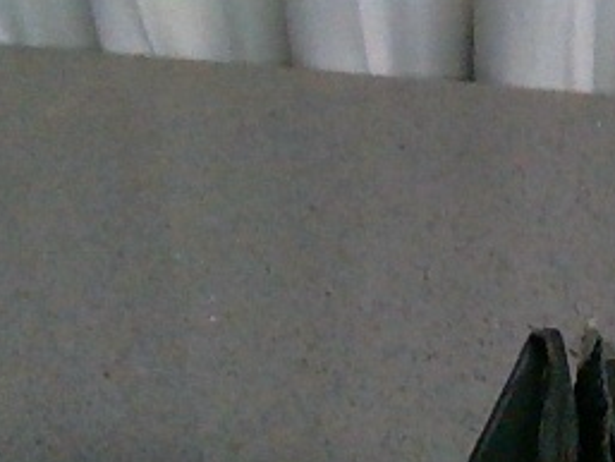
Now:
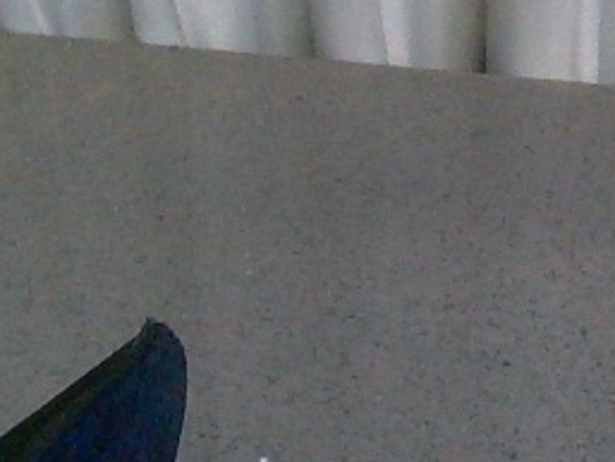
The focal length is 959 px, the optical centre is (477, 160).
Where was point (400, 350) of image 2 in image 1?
[378, 410]
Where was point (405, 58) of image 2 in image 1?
[386, 64]
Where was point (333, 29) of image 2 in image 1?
[310, 33]
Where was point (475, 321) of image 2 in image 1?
[459, 374]
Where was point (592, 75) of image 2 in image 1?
[586, 82]
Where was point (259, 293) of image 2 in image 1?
[224, 343]
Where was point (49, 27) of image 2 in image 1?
[5, 33]
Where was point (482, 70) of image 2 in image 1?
[469, 77]
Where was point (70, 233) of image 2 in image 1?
[20, 273]
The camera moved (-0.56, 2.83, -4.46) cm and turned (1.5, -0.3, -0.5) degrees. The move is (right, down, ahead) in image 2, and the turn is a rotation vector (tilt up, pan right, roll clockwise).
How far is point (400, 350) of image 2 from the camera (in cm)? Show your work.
In image 1: (378, 410)
Lens distortion: small
Corrected for the turn = (378, 410) rotated by (-1.5, 0.3, 0.5) degrees = (380, 436)
Parallax in y = 436 - 350 = 86 px
Pixels from centre = 436 - 160 = 276 px
Depth = (focal length * move down - pixels from centre * move ahead) / parallax = (959 * 2.83 - 276 * (-4.46)) / 86 = (2713.97 - (-1230.96)) / 86 = 3944.93 / 86 = 45.9 cm
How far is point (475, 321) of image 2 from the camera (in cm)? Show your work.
In image 1: (459, 374)
Lens distortion: small
Corrected for the turn = (459, 374) rotated by (-1.5, 0.3, 0.5) degrees = (462, 400)
Parallax in y = 400 - 321 = 79 px
Pixels from centre = 400 - 160 = 240 px
Depth = (focal length * move down - pixels from centre * move ahead) / parallax = (959 * 2.83 - 240 * (-4.46)) / 79 = (2713.97 - (-1070.4)) / 79 = 3784.37 / 79 = 47.9 cm
